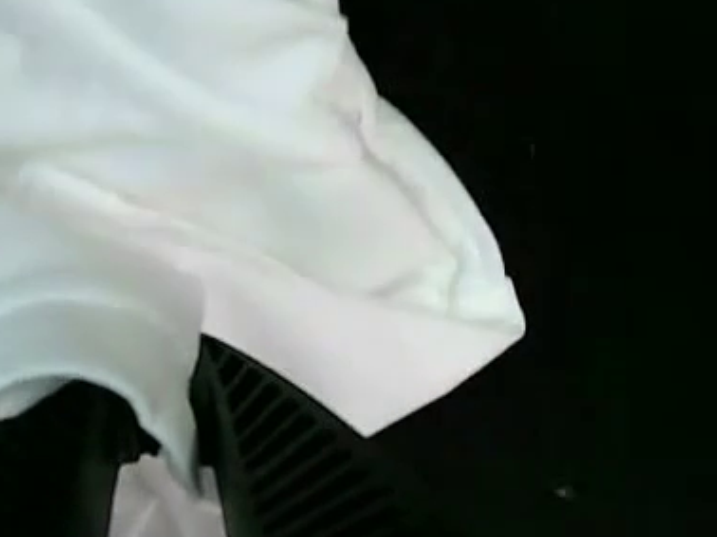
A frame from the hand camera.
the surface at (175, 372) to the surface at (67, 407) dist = 2 cm
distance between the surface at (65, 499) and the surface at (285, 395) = 3 cm
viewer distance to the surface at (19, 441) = 11 cm
